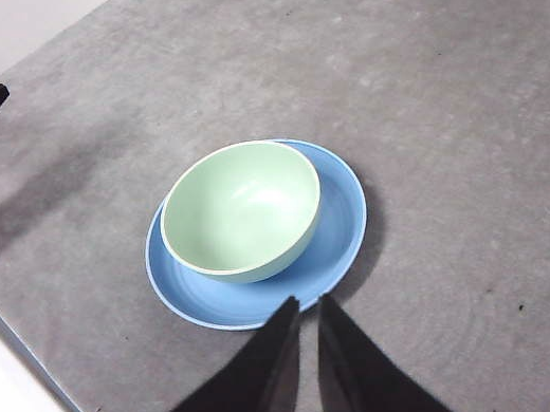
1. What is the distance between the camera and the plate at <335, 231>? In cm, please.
41.6cm
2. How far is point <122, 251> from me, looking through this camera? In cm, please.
47.7cm
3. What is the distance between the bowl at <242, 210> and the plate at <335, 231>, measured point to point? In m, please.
0.092m
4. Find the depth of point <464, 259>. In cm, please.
37.6cm
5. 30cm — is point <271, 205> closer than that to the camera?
No
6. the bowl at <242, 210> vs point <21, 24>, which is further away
Point <21, 24>
